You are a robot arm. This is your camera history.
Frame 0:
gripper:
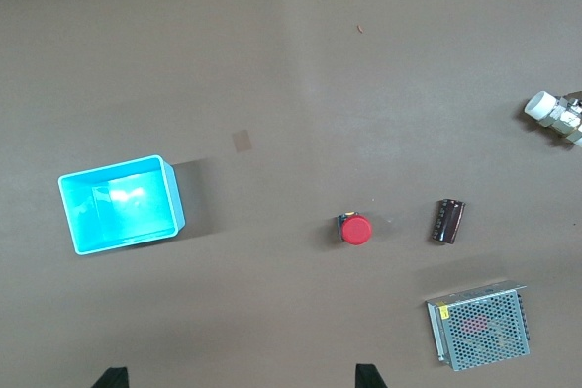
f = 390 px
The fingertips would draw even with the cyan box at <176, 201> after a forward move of 0.386 m.
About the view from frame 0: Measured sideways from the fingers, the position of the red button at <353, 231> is 0.119 m right.
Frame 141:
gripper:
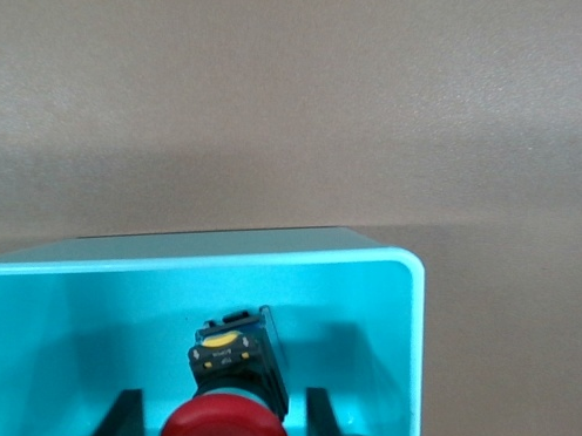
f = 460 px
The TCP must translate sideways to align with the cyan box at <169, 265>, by 0.013 m left.
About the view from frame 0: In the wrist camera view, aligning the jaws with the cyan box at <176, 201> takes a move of 0.120 m left and 0.069 m up.
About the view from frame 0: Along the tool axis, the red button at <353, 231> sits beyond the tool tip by 0.332 m.
